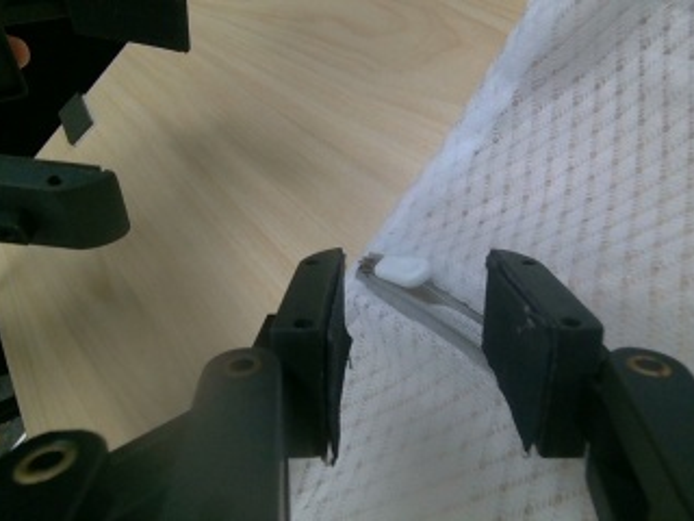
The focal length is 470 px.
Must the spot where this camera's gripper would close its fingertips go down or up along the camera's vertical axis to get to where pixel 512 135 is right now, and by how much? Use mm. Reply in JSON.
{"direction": "up", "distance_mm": 48}

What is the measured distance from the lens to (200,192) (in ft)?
0.761

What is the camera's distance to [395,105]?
0.188 meters

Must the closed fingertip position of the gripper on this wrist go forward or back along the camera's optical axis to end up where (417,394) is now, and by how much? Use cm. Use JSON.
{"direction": "forward", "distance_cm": 2.4}

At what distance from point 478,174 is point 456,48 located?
0.060 metres

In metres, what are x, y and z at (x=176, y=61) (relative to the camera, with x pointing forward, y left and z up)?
(0.293, 0.103, 0.121)

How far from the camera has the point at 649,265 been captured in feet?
0.377

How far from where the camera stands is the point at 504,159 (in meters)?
0.153

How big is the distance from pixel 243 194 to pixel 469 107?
106 millimetres

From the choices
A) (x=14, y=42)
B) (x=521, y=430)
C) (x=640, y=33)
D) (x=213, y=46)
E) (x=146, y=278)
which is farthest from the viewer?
(x=213, y=46)

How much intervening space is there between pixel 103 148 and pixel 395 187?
0.213m

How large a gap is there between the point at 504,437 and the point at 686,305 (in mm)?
55

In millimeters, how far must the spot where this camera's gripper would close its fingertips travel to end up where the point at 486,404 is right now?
40

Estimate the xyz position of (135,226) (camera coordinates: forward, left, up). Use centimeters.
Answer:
(24.9, 10.8, 1.7)

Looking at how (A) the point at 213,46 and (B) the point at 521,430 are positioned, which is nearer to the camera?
(B) the point at 521,430

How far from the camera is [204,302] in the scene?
202mm

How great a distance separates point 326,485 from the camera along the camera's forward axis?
14.3 centimetres

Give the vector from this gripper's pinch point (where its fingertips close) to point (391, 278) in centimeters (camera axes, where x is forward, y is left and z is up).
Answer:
(3.7, 0.1, 0.1)

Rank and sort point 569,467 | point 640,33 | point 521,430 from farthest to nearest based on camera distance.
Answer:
1. point 640,33
2. point 569,467
3. point 521,430

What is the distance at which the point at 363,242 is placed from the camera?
0.566 ft

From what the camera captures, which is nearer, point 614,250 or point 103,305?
point 614,250

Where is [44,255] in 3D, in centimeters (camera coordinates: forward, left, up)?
(28.3, 17.5, 0.3)

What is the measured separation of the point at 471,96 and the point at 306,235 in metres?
0.081

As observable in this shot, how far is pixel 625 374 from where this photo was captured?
0.061 m

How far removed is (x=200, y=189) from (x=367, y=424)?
0.476ft

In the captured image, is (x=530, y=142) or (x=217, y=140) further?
(x=217, y=140)

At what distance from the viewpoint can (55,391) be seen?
9.04 inches
